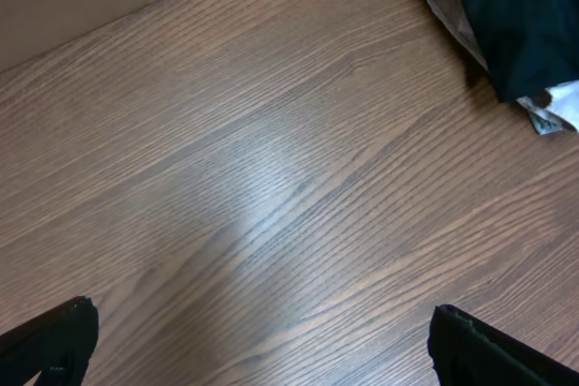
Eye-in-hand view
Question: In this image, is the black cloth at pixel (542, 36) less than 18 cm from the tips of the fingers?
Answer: no

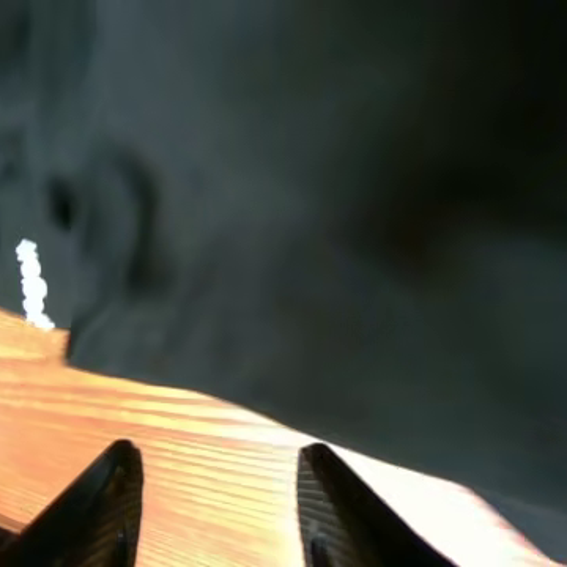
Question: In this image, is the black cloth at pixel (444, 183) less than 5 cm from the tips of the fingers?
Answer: no

